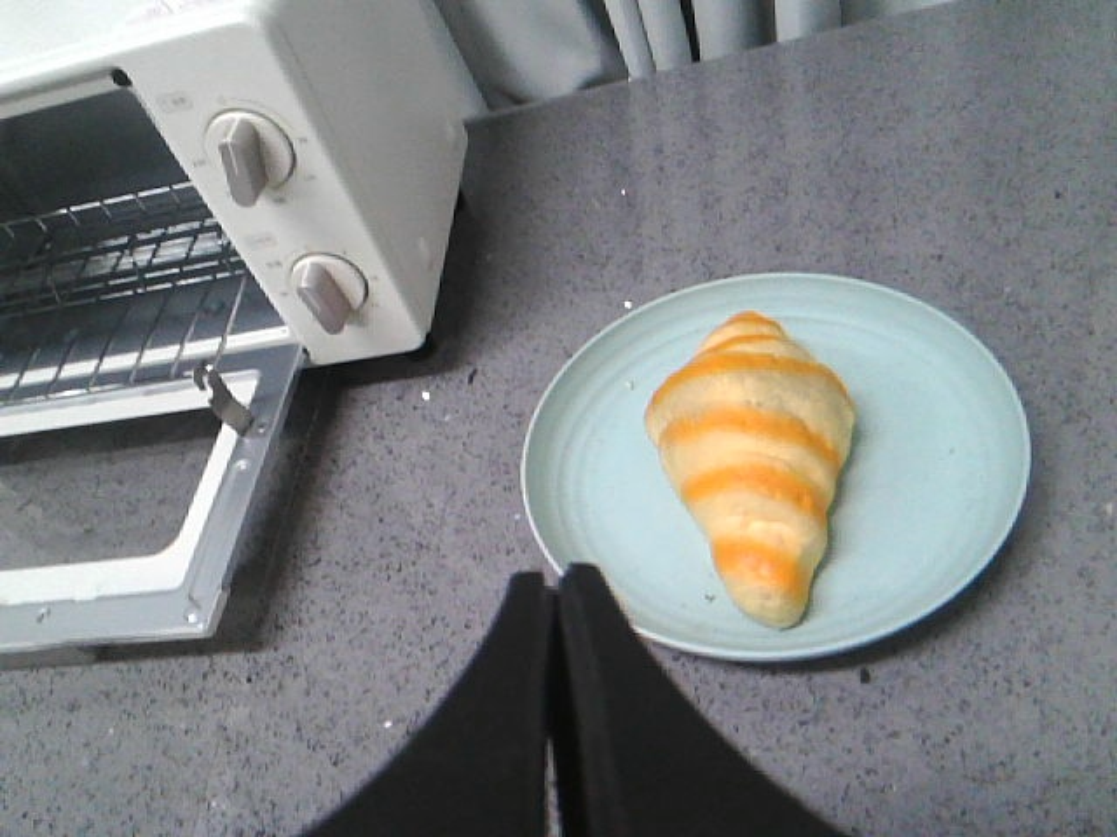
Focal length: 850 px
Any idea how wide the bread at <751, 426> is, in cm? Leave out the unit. 7.4
